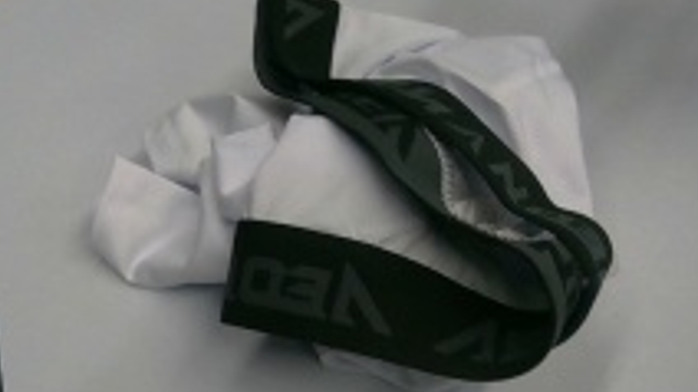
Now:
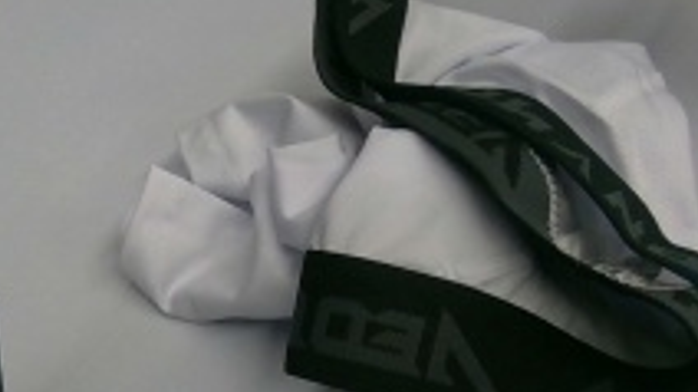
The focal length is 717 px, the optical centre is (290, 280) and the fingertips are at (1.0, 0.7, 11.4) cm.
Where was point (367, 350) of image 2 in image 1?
[283, 299]
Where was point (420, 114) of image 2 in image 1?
[333, 103]
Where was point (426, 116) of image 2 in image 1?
[338, 104]
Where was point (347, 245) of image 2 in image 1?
[268, 213]
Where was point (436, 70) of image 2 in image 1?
[365, 67]
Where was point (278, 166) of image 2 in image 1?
[218, 152]
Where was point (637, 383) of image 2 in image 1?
[517, 322]
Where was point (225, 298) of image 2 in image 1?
[178, 266]
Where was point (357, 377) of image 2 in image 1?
[275, 321]
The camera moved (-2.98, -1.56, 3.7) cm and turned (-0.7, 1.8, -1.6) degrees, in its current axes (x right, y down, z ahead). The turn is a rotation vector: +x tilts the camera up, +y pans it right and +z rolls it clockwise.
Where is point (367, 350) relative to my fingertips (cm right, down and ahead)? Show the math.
Same point in image 1: (283, 299)
Lens distortion: small
Without the rotation = (283, 299) rotated by (0.7, -1.8, 1.6) degrees = (260, 290)
Shift in x = 260 - 367 = -107 px
Pixels from centre = 260 - 290 = -30 px
Depth = (focal length * move right - pixels from centre * move ahead) / shift = (717 * (-2.98) - (-30) * 3.7) / (-107) = (-2136.66 - (-111)) / (-107) = -2025.66 / (-107) = 18.9 cm
Right of the camera = (x - centre x) * depth / focal length = (367 - 290) * 18.9 / 717 = 2.0 cm
Down from the camera = (y - centre y) * depth / focal length = (350 - 280) * 18.9 / 717 = 1.8 cm
Offset = (right, down, depth) - fingertips = (2.0, 1.8, 18.9) - (1.0, 0.7, 11.4) = (1.0, 1.1, 7.5) cm
Would closing now pinch that exact spot? no
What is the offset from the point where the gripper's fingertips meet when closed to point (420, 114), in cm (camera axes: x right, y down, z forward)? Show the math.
Same point in image 1: (333, 103)
Lens distortion: small
Without the rotation = (333, 103) rotated by (0.7, -1.8, 1.6) degrees = (316, 95)
Shift in x = 316 - 420 = -104 px
Pixels from centre = 316 - 290 = 26 px
Depth = (focal length * move right - pixels from centre * move ahead) / shift = (717 * (-2.98) - 26 * 3.7) / (-104) = (-2136.66 - 96.2) / (-104) = -2232.86 / (-104) = 21.5 cm
Right of the camera = (x - centre x) * depth / focal length = (420 - 290) * 21.5 / 717 = 3.9 cm
Down from the camera = (y - centre y) * depth / focal length = (114 - 280) * 21.5 / 717 = -5.0 cm
Offset = (right, down, depth) - fingertips = (3.9, -5.0, 21.5) - (1.0, 0.7, 11.4) = (2.9, -5.7, 10.1) cm
Would closing now pinch that exact spot? no
